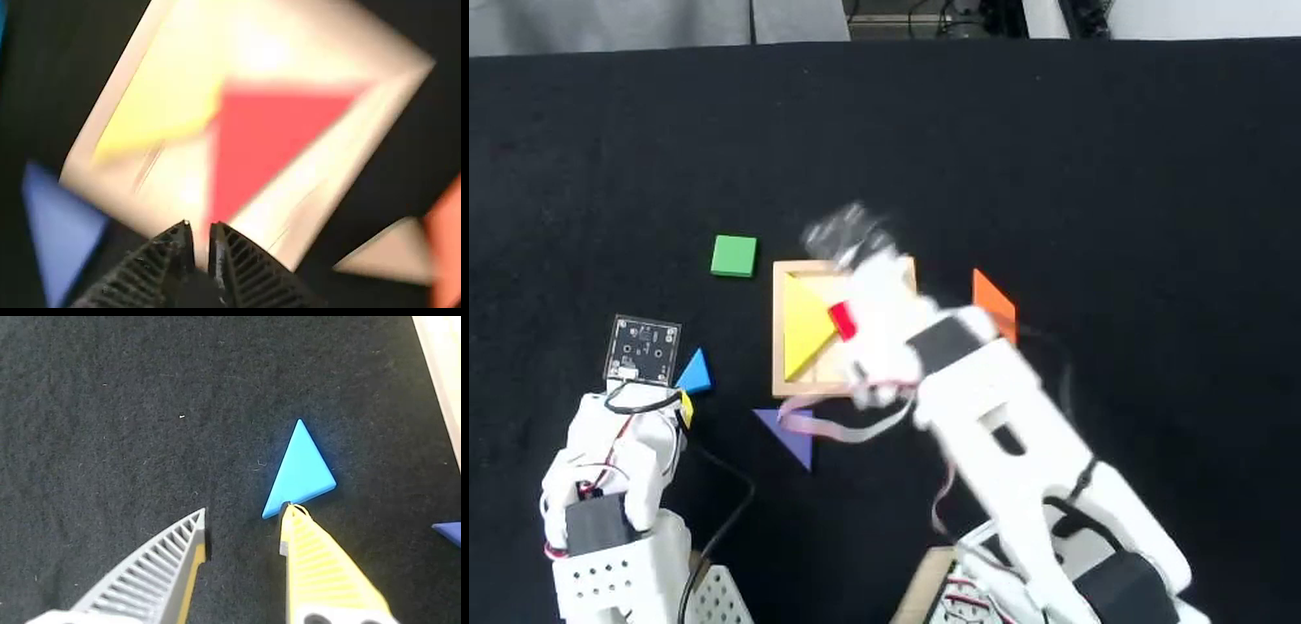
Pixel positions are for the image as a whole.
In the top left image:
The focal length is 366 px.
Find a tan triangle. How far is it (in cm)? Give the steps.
Pixel: (391, 252)
Opposite edges: (384, 279), (393, 224)
Apparent size = √((393 − 384)² + (279 − 224)²) = 56 px
Actual size ≈ 2.8 cm
Distance from the camera = focal length × actual size / apparent size = 366 × 2.8 / 56 = 18.3 cm
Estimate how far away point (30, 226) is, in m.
0.182
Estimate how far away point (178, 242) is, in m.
0.116
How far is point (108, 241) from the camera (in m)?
0.183
